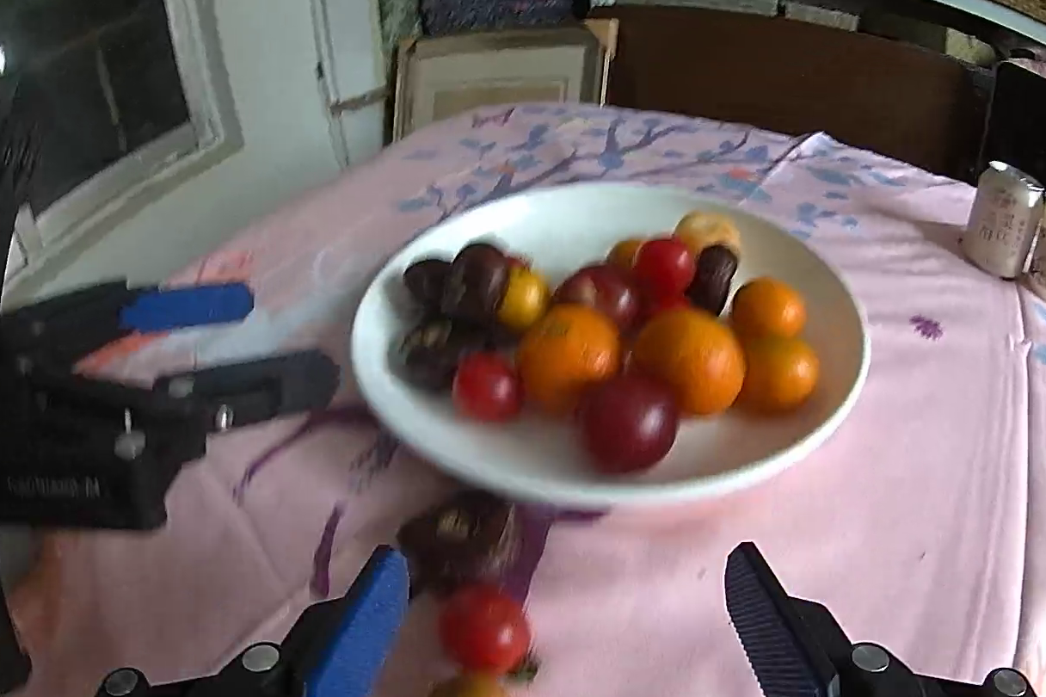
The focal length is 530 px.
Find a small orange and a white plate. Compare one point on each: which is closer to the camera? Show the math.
Small orange: at (572, 350), depth: about 20.6 cm
White plate: at (562, 230), depth: about 33.4 cm
Comparison: 20.6 < 33.4
Closer to the camera: small orange
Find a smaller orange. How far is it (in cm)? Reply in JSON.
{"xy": [768, 307], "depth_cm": 23.1}
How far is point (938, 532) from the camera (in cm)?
18.1
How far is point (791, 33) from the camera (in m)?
0.837
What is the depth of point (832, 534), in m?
0.188
